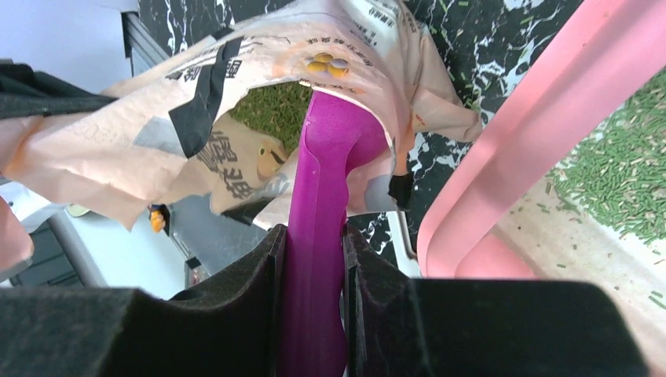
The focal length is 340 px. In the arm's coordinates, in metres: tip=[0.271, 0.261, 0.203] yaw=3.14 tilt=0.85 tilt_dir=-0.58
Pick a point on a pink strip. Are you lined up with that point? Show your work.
Pink strip: pixel (602, 58)
Going straight down, the gripper lands at: (482, 140)
Error right in the picture ≈ 0.078 m
Error up in the picture ≈ 0.073 m
Picture right, in the arm's axes = (cos(yaw), sin(yaw)) = (cos(3.14), sin(3.14)) = (-1.000, 0.002)
Picture up, in the arm's axes = (-sin(yaw), cos(yaw)) = (-0.002, -1.000)
Move = error right × picture right + error up × picture up = 0.078 × (-1.000, 0.002) + 0.073 × (-0.002, -1.000) = (-0.078, -0.073) m
New position = tip + move = (0.271, 0.261) + (-0.078, -0.073) = (0.193, 0.188) m
Length of the move = √((-0.078)² + (-0.073)²) = 0.107 m
Lined up (within 0.02 m)? 0.107 ≥ 0.02, so no
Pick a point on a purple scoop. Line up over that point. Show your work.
Purple scoop: pixel (343, 140)
Going straight down, the gripper lands at: (482, 140)
Error right in the picture ≈ -0.004 m
Error up in the picture ≈ 0.035 m
Picture right, in the arm's axes = (cos(yaw), sin(yaw)) = (cos(3.14), sin(3.14)) = (-1.000, 0.002)
Picture up, in the arm's axes = (-sin(yaw), cos(yaw)) = (-0.002, -1.000)
Move = error right × picture right + error up × picture up = -0.004 × (-1.000, 0.002) + 0.035 × (-0.002, -1.000) = (0.004, -0.035) m
New position = tip + move = (0.271, 0.261) + (0.004, -0.035) = (0.275, 0.226) m
Length of the move = √(0.004² + (-0.035)²) = 0.035 m
Already lined up (within 0.02 m)? 0.035 ≥ 0.02, so no
